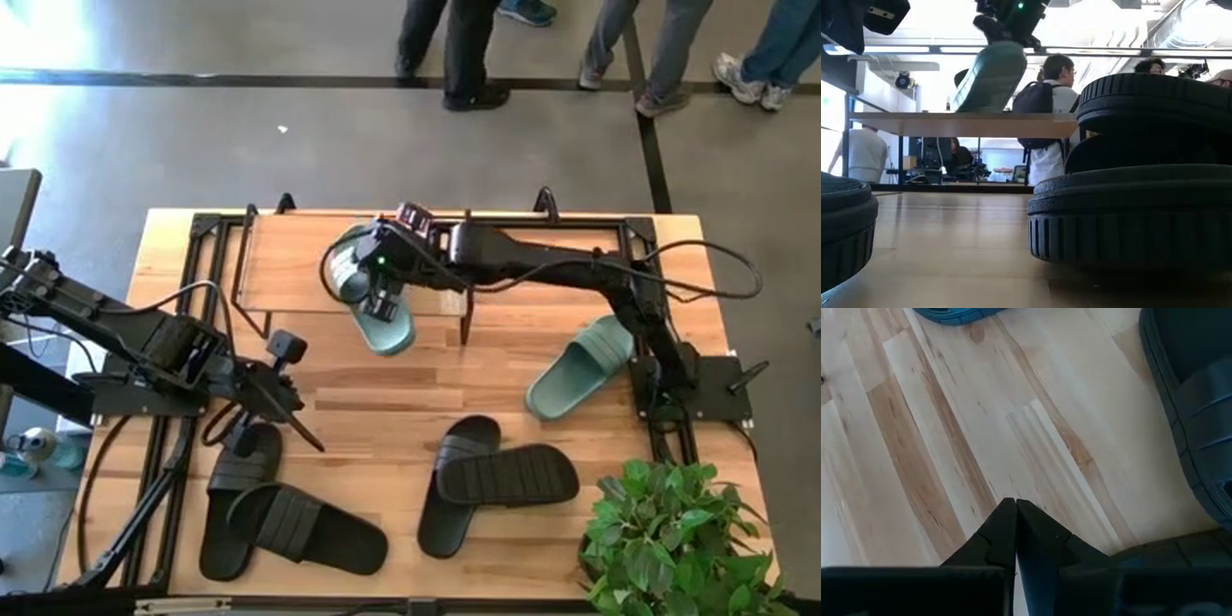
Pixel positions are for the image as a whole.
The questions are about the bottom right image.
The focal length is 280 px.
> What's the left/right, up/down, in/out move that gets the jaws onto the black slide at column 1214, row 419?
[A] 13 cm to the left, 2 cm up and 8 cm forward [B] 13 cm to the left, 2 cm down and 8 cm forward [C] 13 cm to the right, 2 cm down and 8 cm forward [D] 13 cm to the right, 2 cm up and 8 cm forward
[D]
